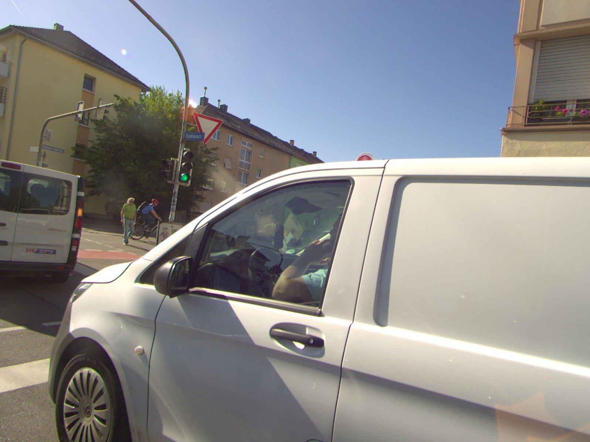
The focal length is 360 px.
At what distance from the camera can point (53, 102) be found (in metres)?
28.8

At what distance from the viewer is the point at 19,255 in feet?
19.2

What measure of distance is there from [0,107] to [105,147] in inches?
284

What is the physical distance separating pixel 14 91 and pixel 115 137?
7.13m

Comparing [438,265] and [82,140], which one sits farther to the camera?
[82,140]

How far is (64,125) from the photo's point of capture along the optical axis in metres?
29.5

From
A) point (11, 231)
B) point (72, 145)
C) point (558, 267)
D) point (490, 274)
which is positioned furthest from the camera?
point (72, 145)

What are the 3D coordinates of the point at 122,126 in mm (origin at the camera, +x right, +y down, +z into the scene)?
(-12351, -6519, 27020)

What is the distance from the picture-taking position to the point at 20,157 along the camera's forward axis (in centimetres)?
2724

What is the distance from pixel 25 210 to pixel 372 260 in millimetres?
6255

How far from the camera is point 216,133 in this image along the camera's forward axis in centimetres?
1015

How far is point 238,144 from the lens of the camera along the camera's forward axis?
45.5 m

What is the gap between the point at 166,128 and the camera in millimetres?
27277

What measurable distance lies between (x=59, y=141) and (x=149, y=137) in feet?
26.9

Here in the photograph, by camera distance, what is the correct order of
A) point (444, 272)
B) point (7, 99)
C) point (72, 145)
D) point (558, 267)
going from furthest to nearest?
point (72, 145) > point (7, 99) > point (444, 272) > point (558, 267)

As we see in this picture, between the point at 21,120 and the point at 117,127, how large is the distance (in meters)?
6.73

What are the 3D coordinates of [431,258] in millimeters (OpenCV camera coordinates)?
(576, 150, 1496)

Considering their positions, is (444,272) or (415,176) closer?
(415,176)

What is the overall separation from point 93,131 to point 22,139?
16.8 feet

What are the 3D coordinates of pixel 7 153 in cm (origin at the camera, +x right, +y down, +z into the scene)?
(-2020, -458, 2666)

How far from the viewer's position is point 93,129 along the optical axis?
31.3 meters

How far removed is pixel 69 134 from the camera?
29837mm

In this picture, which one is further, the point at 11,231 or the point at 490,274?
the point at 11,231
